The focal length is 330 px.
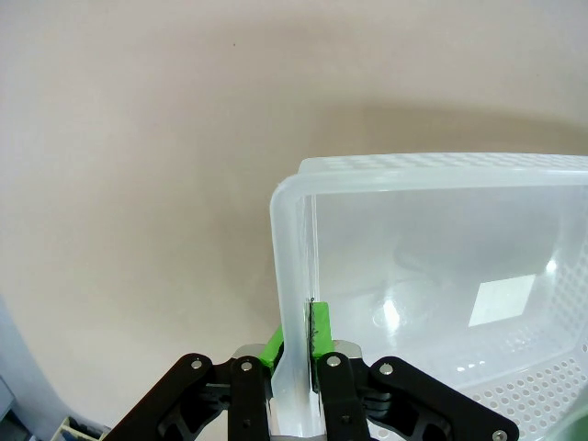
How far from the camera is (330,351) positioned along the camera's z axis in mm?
109

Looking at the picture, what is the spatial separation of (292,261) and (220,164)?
0.376 ft

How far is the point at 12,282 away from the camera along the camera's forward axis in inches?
10.86

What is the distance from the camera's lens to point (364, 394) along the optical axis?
0.10 meters

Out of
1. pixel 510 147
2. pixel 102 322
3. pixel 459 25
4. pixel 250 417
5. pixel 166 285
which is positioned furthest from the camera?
pixel 102 322

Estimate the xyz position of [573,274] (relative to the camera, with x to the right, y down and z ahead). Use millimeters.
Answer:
(209, 36, 184)

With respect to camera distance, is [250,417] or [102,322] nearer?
[250,417]

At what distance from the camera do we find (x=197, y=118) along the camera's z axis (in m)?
0.19

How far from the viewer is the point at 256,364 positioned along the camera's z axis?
10.3cm

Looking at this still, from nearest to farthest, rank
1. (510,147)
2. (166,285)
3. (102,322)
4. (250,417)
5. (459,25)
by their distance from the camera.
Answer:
(250,417), (459,25), (510,147), (166,285), (102,322)

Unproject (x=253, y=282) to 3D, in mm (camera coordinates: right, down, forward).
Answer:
(-28, 39, 226)

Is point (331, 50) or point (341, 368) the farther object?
point (331, 50)

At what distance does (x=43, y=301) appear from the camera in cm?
27.6

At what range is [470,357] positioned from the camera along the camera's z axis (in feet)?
0.70

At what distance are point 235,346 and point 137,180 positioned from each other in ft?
0.49

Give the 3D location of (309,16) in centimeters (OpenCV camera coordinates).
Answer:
(0.8, -11.2, 15.4)

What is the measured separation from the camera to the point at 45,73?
0.18 meters

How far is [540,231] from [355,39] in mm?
164

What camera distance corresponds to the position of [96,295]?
0.842 feet

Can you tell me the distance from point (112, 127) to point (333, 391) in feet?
0.67

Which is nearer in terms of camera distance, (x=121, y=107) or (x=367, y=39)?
(x=367, y=39)

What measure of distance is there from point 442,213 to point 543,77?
0.361ft

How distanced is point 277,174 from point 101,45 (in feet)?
0.48
